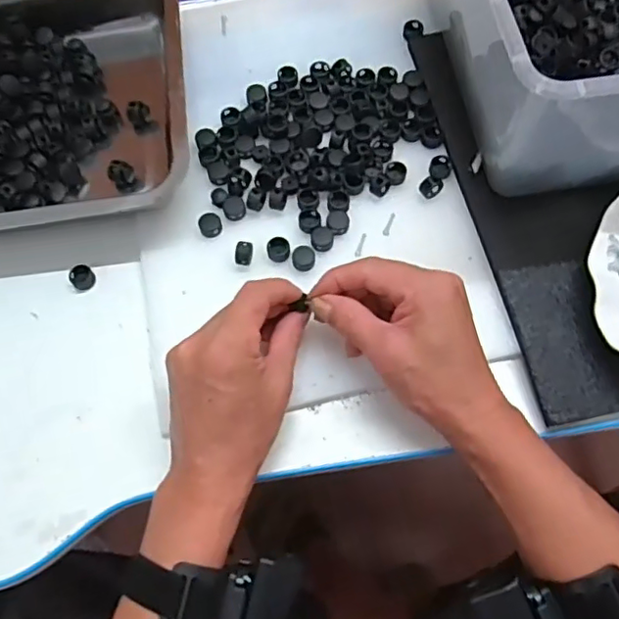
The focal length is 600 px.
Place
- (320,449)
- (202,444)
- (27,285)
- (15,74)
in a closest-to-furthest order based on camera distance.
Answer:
1. (202,444)
2. (320,449)
3. (27,285)
4. (15,74)

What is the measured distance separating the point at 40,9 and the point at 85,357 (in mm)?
313

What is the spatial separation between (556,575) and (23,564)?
1.053 ft

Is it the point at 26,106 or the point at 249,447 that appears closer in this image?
the point at 249,447

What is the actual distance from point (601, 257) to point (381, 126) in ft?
0.633

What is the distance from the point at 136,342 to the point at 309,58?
0.909ft

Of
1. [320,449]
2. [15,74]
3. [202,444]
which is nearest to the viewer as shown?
[202,444]

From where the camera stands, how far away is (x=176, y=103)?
44.1 cm

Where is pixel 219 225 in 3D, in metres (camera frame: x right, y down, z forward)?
(-0.068, -0.063, 0.451)

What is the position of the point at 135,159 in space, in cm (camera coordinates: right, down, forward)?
(-14.0, -12.1, 48.1)

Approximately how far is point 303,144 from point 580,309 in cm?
23.8

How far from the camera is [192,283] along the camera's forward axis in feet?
1.440

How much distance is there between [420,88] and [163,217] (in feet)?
0.770

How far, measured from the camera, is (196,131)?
0.480m

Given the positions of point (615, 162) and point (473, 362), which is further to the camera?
point (615, 162)

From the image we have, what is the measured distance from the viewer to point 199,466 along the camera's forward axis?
0.343 m

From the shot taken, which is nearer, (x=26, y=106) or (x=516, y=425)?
(x=516, y=425)

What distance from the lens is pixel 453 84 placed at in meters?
0.486

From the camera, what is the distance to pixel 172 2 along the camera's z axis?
18.93 inches

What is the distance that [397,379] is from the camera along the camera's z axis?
0.352 meters

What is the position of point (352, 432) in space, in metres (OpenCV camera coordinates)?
(0.029, 0.083, 0.403)

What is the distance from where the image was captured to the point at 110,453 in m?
0.406

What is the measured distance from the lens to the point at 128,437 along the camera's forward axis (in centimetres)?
40.9
